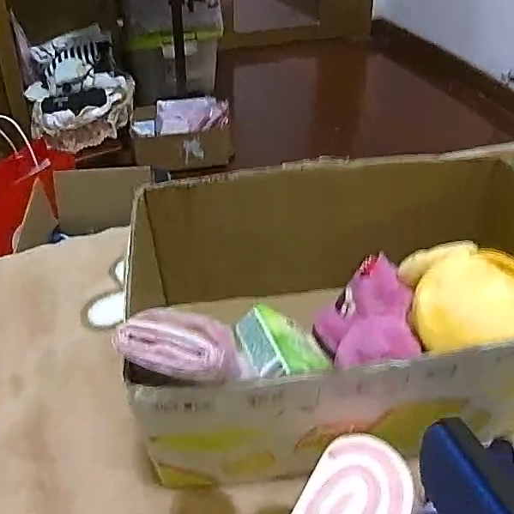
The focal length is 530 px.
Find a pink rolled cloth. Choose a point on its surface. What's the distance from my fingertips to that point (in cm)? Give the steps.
Where the fingertips would meet: pixel (204, 410), depth: about 13.1 cm
Pink rolled cloth: pixel (174, 346), depth: about 19.5 cm
Forward = object depth - fingertip depth = 19.5 - 13.1 = 6.4 cm
Right of the fingertips: about -1.1 cm
Down from the fingertips: about -0.8 cm
Total distance = sqrt(forward^2 + right^2 + down^2) = sqrt(6.4^2 + (-1.1)^2 + (-0.8)^2) = 6.5 cm
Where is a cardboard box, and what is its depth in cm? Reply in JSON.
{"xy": [371, 399], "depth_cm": 22.7}
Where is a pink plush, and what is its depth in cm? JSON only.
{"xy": [363, 313], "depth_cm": 31.8}
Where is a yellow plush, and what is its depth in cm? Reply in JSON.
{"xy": [474, 300], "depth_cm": 27.5}
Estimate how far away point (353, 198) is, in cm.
32.3
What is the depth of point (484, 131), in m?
1.548
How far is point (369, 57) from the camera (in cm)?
197.6
